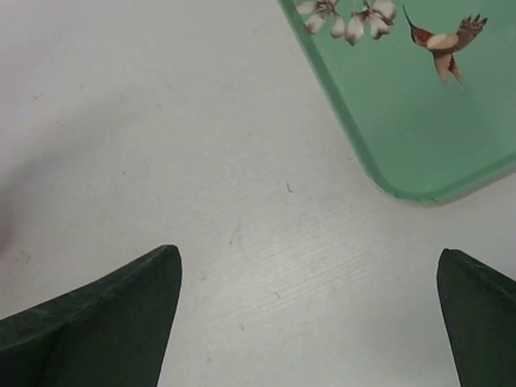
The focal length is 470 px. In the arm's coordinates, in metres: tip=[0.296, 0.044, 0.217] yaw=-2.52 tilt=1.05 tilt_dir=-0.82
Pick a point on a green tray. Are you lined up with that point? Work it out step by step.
Green tray: at (511, 93)
Where the gripper would land, going straight down: (371, 271)
Gap right in the picture ≈ 0.109 m
Gap up in the picture ≈ 0.136 m
Picture right, in the arm's axes = (cos(yaw), sin(yaw)) = (cos(-2.52), sin(-2.52)) = (-0.813, -0.582)
Picture up, in the arm's axes = (-sin(yaw), cos(yaw)) = (0.582, -0.813)
Move = gap right × picture right + gap up × picture up = 0.109 × (-0.813, -0.582) + 0.136 × (0.582, -0.813) = (-0.009, -0.174) m
Goal = tip + move = (0.296, 0.044) + (-0.009, -0.174) = (0.287, -0.130) m
Distance to move = √((-0.009)² + (-0.174)²) = 0.174 m
Lined up (within 0.02 m)? 0.174 ≥ 0.02, so no
